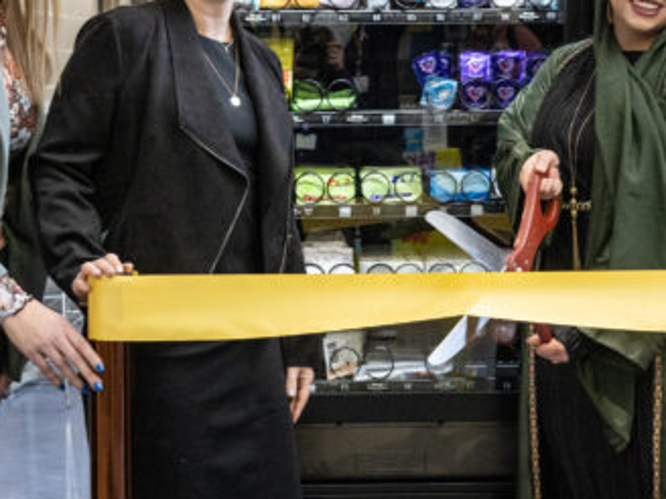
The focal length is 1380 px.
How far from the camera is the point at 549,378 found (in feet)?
8.94

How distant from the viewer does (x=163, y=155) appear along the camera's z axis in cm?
234

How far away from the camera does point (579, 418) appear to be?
2.67 metres

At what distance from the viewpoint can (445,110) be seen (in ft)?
12.1

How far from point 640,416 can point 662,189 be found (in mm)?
441

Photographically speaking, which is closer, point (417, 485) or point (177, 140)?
point (177, 140)

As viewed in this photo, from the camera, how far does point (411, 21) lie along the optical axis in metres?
3.54

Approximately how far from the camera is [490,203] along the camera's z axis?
3.65m

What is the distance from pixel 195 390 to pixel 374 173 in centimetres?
150

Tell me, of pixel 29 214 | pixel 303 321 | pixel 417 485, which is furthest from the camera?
pixel 417 485

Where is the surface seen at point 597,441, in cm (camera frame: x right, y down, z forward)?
(51, 37, 266)

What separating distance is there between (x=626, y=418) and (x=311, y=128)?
4.83 feet

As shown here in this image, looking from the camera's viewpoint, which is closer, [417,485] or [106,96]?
[106,96]

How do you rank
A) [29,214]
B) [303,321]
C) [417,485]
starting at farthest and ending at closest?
[417,485] > [29,214] > [303,321]

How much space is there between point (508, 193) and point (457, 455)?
2.54 feet

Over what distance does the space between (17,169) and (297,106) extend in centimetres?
136

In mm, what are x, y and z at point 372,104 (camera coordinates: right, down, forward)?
(108, -395, 3740)

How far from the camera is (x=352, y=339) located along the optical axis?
3280mm

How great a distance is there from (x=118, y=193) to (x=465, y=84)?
1.50 m

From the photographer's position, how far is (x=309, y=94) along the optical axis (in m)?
3.72

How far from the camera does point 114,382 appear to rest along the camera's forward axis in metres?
2.04

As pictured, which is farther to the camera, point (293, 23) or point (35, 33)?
point (293, 23)

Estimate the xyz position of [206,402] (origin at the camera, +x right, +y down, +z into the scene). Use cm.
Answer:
(-22, 26, 239)
